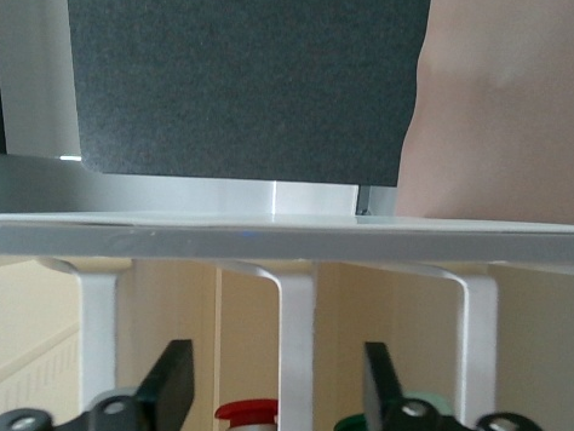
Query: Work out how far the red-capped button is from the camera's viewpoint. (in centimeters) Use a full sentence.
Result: The camera is separated from the red-capped button by 24 centimetres.
